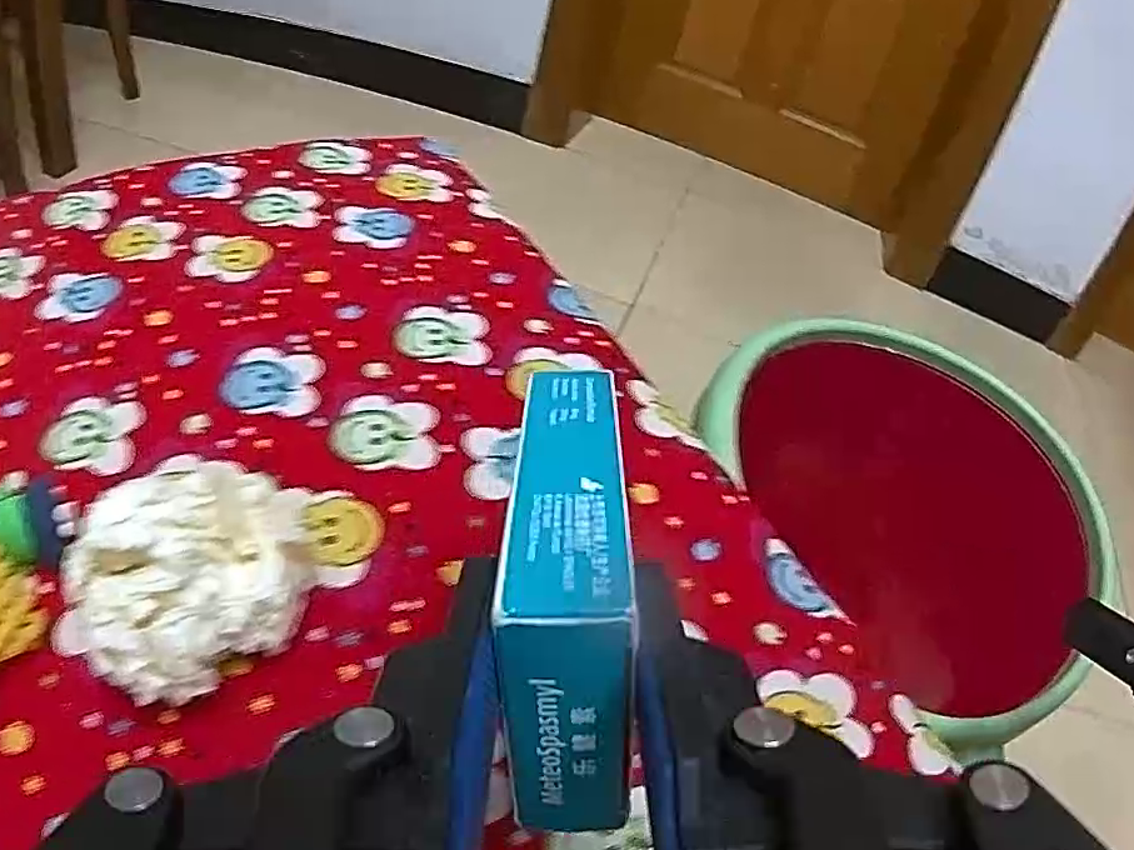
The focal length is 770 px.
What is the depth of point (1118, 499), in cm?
123.9
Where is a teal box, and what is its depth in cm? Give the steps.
Pixel: (567, 548)
Endpoints: (495, 600), (634, 600)
Apparent span = 634 - 495 = 139 px
True span ~ 1.8 cm
Depth = focal length * true span / apparent span = 770 * 1.8 / 139 = 10.0 cm
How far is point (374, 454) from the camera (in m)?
0.260
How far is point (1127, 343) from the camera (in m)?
1.682
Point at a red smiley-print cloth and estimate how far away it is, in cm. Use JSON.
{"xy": [94, 333], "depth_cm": 27.1}
